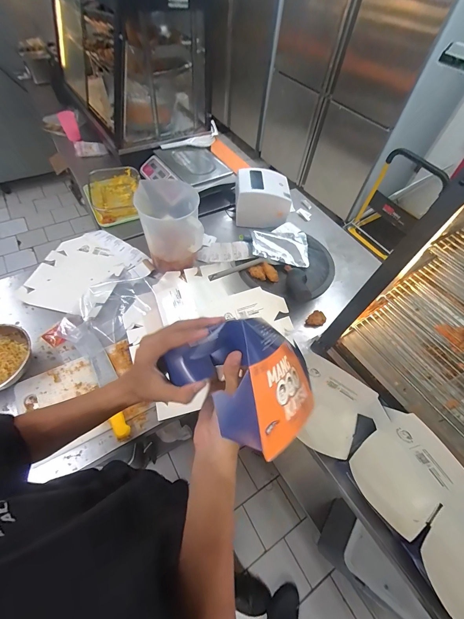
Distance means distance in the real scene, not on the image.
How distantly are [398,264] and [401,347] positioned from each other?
278 mm

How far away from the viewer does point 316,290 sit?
89.7cm

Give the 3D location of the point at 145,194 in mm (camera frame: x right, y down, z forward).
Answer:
(-265, -351, 836)

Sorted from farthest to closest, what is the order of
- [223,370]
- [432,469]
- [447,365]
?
1. [447,365]
2. [432,469]
3. [223,370]

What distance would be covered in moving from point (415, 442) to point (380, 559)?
77.4cm

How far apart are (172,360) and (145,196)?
676mm

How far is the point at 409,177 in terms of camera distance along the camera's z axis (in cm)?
216.0

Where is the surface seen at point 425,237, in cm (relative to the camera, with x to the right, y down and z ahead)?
(35.3, -13.2, 50.1)

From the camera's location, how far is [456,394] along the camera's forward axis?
650 mm

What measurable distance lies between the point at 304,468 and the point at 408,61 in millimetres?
2339

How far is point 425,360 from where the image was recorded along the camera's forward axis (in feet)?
2.279

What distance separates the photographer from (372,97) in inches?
70.23

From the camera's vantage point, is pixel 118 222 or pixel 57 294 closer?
pixel 57 294

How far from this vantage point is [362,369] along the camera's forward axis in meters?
0.678

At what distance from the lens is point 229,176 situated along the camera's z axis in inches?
45.81

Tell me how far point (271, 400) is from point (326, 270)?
28.38 inches

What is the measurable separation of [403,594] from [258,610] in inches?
20.99

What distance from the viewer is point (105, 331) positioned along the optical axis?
82.5 cm

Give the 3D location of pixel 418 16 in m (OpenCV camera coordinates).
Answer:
(1.015, -1.595, 1.494)

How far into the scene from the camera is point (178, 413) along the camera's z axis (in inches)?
27.95

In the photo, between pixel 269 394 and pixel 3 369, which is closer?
pixel 269 394

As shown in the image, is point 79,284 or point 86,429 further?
point 79,284

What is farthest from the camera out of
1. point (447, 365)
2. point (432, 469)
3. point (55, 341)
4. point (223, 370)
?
point (55, 341)
